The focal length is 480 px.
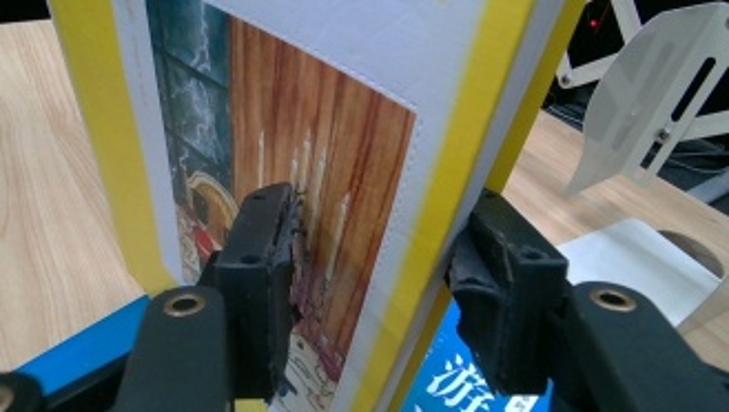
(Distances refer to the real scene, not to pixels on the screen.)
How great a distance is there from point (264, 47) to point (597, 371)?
0.073m

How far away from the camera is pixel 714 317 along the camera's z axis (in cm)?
31.4

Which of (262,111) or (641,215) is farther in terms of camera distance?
(641,215)

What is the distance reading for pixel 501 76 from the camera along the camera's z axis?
6.1 cm

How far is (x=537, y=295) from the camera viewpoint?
7.2 cm

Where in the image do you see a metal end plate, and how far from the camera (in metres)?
(679, 87), 0.336 metres

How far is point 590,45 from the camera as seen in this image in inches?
77.00

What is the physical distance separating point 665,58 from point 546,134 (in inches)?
6.22

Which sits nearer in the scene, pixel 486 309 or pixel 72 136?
pixel 486 309

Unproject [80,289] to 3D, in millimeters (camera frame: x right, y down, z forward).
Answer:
(-151, 44, 248)

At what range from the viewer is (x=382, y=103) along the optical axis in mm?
75

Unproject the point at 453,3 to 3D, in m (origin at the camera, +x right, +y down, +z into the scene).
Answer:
(0.011, -0.026, 0.061)

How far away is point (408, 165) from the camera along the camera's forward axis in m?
0.077

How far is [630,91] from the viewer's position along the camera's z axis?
1.024 ft

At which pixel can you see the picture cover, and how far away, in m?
(304, 142), 0.091 m

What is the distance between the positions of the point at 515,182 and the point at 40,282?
0.334 meters

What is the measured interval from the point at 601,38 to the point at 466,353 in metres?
2.078

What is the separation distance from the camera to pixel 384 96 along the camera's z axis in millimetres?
74
